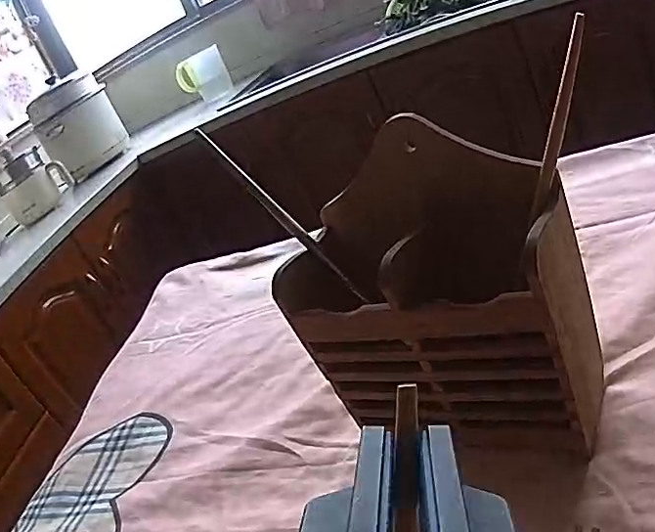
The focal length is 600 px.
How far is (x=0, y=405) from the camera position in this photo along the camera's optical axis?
3.573ft

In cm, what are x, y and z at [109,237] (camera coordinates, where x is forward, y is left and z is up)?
(149.7, 57.0, 7.7)

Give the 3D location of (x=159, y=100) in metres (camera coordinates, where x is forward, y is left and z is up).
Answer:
(2.156, 0.640, 0.621)

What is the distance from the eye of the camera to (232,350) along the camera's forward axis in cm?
56.0

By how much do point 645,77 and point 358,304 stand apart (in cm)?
115.9

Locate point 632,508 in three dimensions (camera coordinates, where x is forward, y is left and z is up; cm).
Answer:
(25.2, -14.7, -11.9)

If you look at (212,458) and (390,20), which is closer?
(212,458)

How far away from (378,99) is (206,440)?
1.086 meters

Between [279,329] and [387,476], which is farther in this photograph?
[279,329]

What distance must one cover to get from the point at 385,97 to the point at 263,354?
3.240 ft

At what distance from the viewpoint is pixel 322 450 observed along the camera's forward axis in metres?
0.397

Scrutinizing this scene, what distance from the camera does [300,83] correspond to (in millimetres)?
1402

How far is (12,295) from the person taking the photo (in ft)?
3.884

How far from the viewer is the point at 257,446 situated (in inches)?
16.69

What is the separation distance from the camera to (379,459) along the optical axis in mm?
103

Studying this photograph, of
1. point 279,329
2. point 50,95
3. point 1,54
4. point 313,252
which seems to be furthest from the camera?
point 1,54

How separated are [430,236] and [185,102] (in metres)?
2.007

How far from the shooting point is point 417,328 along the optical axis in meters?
0.287

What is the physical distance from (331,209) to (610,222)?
0.254 meters

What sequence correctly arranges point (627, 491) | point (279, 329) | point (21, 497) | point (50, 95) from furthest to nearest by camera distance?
point (50, 95)
point (21, 497)
point (279, 329)
point (627, 491)

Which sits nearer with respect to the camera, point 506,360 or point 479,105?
point 506,360

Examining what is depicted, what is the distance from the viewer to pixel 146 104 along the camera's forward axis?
7.179 feet

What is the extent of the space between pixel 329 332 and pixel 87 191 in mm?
1409
